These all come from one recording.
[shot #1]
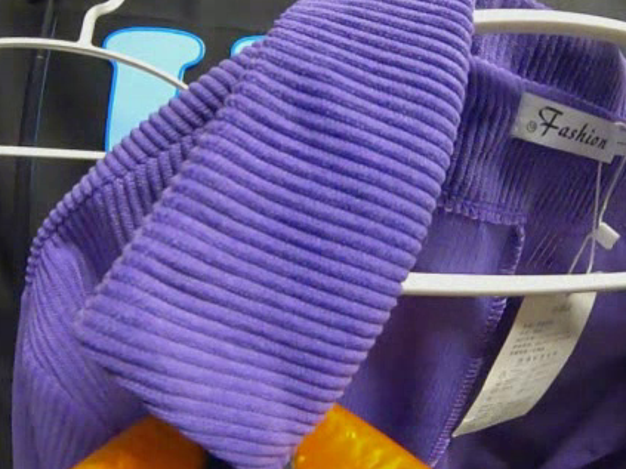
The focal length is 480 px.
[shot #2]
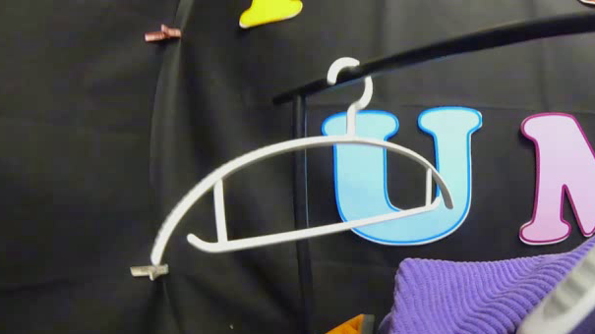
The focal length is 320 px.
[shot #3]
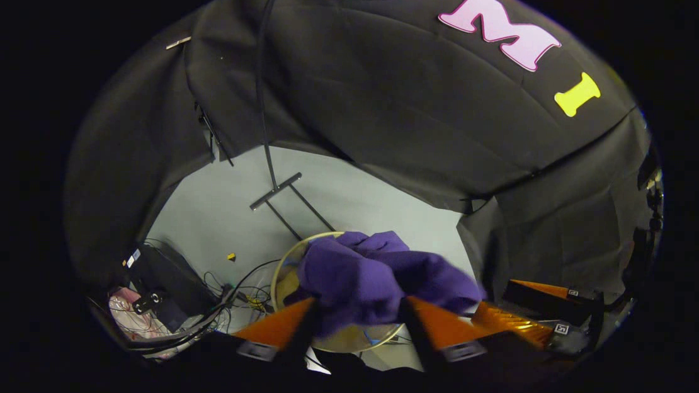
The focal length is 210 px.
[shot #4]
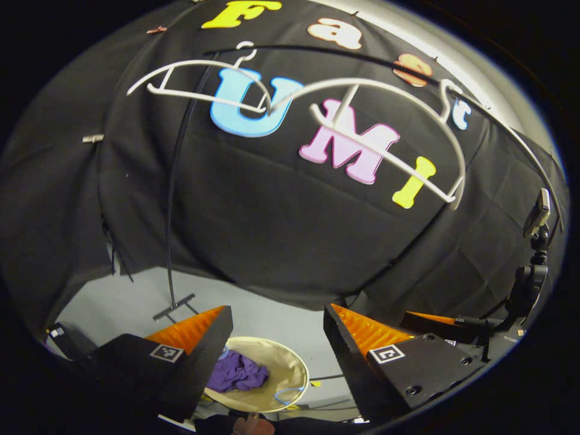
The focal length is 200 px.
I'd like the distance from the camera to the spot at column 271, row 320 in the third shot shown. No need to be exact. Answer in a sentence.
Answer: That's 9cm.
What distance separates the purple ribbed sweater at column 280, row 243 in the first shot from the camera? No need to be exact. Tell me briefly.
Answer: Estimated at 8cm.
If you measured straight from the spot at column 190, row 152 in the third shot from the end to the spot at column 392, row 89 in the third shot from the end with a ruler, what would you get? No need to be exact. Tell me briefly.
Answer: Roughly 55cm in a straight line.
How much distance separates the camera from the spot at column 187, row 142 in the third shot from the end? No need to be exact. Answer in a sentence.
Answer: The depth is 82cm.
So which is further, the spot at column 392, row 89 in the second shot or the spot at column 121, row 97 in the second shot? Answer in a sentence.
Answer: The spot at column 121, row 97 in the second shot is more distant.
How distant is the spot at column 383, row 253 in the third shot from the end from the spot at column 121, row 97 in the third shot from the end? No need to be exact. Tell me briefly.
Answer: Around 80cm, point to point.
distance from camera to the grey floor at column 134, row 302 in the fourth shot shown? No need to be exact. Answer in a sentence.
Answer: It's roughly 79cm from the lens.
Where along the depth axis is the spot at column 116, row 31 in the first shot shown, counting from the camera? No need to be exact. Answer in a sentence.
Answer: It's roughly 59cm from the lens.
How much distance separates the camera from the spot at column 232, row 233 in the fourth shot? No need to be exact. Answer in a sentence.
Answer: I'd say 84cm.
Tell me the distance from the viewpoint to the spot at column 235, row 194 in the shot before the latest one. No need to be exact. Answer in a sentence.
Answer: I'd say 103cm.
